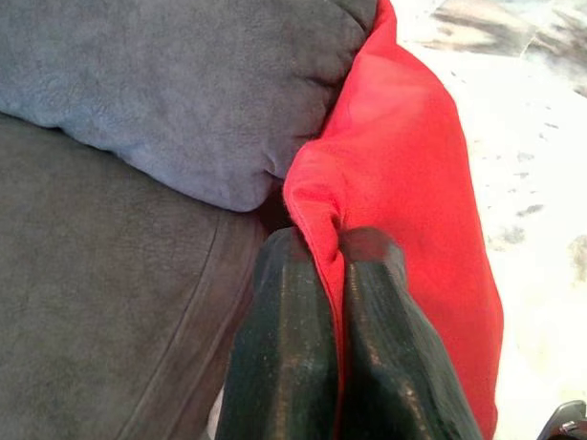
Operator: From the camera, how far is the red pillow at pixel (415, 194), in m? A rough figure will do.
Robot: About 0.13m
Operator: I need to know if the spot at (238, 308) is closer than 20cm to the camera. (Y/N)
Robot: N
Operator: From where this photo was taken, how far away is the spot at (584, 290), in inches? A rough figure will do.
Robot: About 28in
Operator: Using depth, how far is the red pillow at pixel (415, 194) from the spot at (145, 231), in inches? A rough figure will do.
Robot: About 8in
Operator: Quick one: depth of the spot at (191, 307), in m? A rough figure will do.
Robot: About 0.27m
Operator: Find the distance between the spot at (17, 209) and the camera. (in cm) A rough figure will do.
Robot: About 25cm
